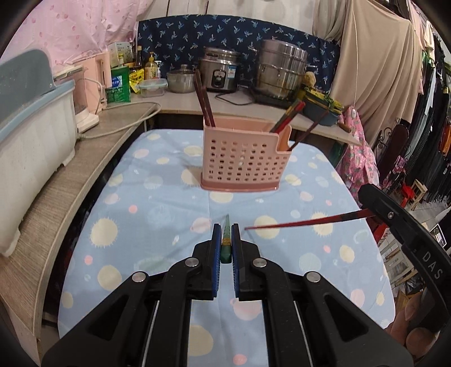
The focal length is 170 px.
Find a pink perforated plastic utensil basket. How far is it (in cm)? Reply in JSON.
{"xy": [245, 158], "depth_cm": 33.1}
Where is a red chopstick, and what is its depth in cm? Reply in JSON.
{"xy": [365, 213], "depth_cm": 11.2}
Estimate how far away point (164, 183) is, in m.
0.377
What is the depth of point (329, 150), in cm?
90.5
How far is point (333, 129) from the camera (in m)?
0.808
